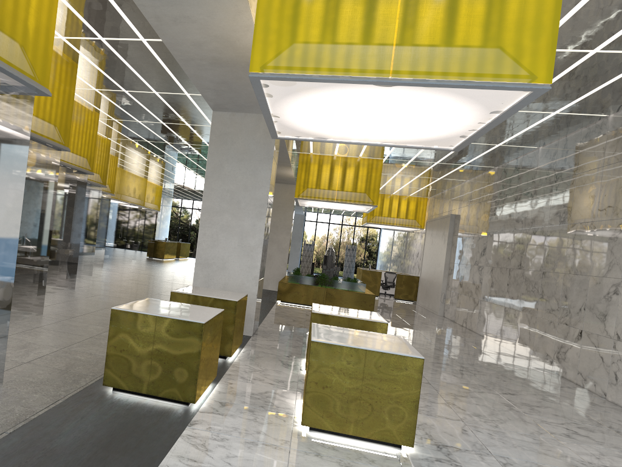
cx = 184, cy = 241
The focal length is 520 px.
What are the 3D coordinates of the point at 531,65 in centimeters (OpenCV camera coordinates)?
(352, -178, 525)

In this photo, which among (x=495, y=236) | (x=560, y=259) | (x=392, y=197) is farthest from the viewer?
(x=392, y=197)

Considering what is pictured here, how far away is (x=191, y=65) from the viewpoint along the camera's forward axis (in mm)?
9613

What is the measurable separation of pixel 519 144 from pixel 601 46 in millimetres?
7167

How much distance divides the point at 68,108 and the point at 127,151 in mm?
12915

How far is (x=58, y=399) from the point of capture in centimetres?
651

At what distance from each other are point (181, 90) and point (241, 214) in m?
3.59

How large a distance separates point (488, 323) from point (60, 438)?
54.3 ft

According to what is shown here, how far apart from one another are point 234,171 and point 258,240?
178 centimetres

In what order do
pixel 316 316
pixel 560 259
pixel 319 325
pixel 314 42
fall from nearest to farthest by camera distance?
pixel 314 42, pixel 319 325, pixel 316 316, pixel 560 259

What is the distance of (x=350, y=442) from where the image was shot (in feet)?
20.4

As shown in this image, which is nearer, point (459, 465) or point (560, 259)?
point (459, 465)

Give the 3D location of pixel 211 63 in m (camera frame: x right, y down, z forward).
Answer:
(0.48, -3.21, 9.35)

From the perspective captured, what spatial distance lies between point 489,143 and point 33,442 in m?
15.0

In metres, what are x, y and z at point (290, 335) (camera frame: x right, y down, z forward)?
(2.70, 2.41, 13.31)

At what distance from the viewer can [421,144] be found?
27.6 feet

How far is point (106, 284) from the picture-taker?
1971 centimetres

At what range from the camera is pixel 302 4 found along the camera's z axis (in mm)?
5810

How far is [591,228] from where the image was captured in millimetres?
11521

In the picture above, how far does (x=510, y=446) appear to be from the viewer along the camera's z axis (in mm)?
6748

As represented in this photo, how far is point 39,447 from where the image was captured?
509 centimetres

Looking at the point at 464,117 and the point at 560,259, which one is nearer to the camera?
the point at 464,117

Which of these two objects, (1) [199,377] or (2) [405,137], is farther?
(2) [405,137]
